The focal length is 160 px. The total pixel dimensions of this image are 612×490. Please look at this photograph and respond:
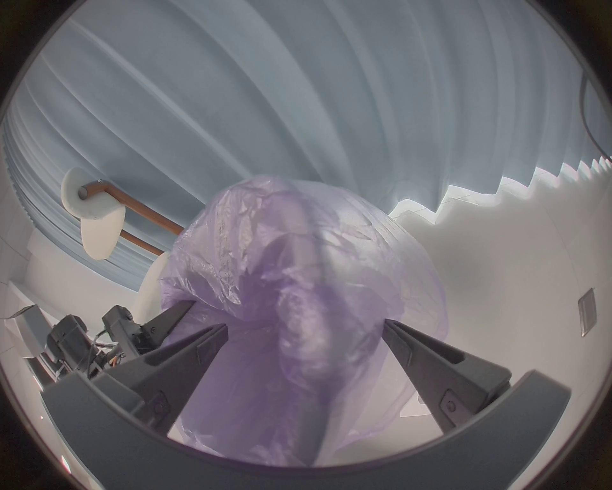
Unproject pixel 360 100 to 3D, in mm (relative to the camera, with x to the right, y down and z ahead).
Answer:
(117, -307, 272)

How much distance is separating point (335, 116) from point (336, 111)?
10 mm

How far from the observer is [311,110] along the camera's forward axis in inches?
10.32

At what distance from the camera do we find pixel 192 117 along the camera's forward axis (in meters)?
0.248

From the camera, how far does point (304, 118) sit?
312mm

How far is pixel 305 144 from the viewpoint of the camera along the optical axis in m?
0.404

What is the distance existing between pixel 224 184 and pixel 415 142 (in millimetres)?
569

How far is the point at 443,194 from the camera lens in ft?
1.445

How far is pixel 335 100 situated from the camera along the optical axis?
0.821ft

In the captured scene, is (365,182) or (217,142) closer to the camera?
(217,142)

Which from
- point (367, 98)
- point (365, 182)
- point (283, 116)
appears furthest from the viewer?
point (365, 182)

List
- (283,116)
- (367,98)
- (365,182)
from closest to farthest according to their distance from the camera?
(367,98) < (283,116) < (365,182)

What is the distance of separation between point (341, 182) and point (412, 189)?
0.847 feet

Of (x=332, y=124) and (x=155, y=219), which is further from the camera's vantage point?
(x=155, y=219)

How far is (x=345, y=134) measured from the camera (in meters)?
0.302

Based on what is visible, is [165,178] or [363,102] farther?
[165,178]

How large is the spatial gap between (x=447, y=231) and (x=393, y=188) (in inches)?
9.22

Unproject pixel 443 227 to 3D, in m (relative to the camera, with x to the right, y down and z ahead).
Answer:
(0.466, -0.060, 0.456)

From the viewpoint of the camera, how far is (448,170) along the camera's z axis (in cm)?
39.4

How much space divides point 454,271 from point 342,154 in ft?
1.487

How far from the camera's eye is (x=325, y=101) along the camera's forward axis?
9.50 inches

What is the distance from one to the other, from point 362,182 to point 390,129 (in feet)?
0.530

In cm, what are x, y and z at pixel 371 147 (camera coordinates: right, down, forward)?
(16.4, -24.4, 36.1)
